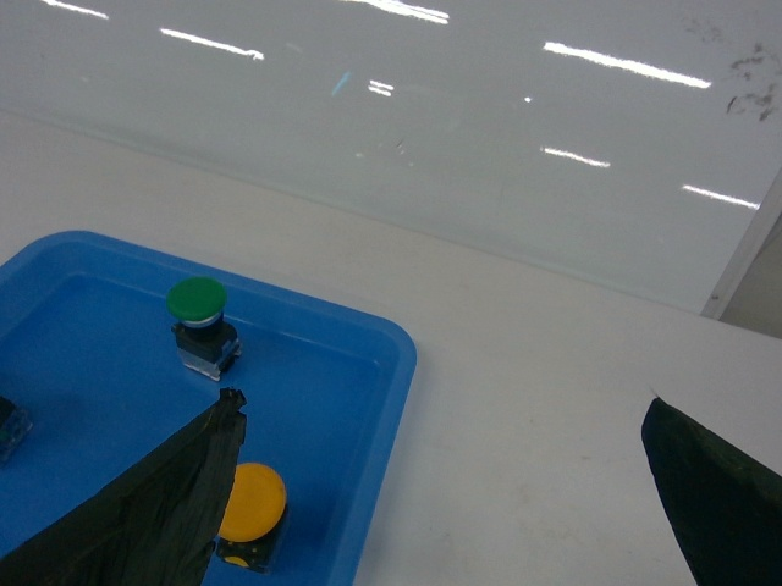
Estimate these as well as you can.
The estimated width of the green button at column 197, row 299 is 3.7 centimetres.
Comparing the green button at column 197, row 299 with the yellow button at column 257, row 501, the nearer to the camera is the yellow button.
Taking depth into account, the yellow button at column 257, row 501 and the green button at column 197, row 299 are 13.9 centimetres apart.
